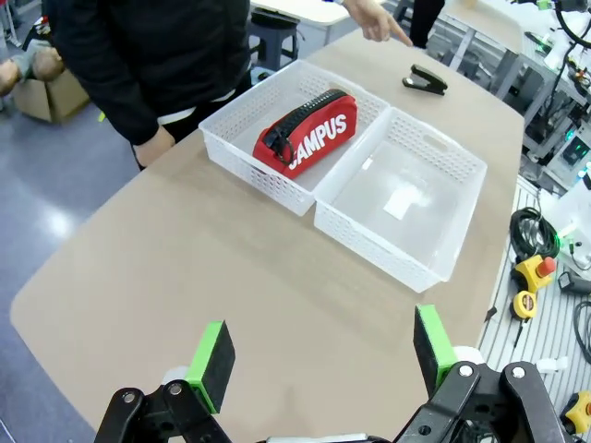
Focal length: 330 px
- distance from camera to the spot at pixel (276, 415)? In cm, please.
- Somewhere near 36.0 centimetres.
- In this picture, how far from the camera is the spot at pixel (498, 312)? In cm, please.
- 63.0 centimetres.
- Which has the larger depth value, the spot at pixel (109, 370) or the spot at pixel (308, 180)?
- The spot at pixel (308, 180), it's more distant.
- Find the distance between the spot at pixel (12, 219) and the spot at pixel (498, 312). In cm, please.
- It comes to 214.7 centimetres.
